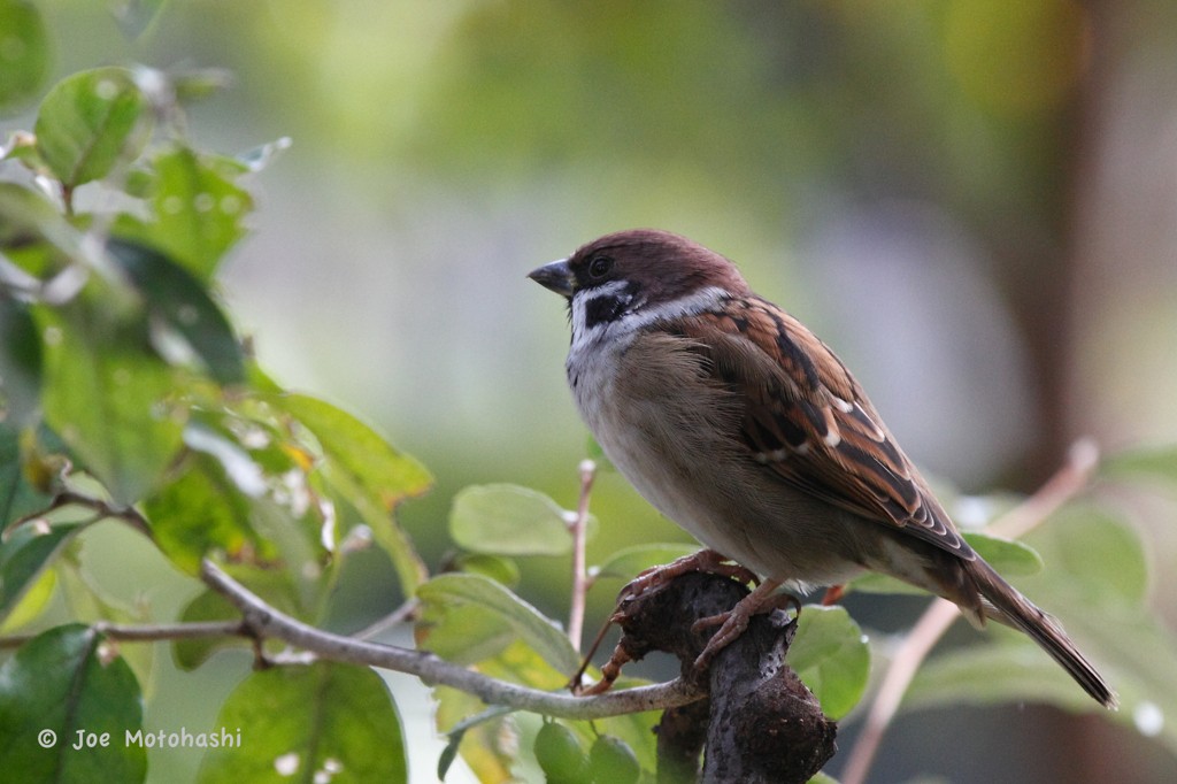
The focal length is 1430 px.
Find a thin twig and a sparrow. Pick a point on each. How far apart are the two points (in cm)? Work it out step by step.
Thin twig: pixel (438, 666), depth: about 22.3 cm
Sparrow: pixel (759, 437), depth: about 28.0 cm
Difference in the image plane: about 6.6 cm
Depth difference = 28.0 - 22.3 = 5.7 cm
Straight-line distance = sqrt(difference in the image plane^2 + depth difference^2) = sqrt(6.6^2 + 5.7^2) = 8.7 cm
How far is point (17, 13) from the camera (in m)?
0.19
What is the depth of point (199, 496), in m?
0.21
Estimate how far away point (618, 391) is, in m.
0.29
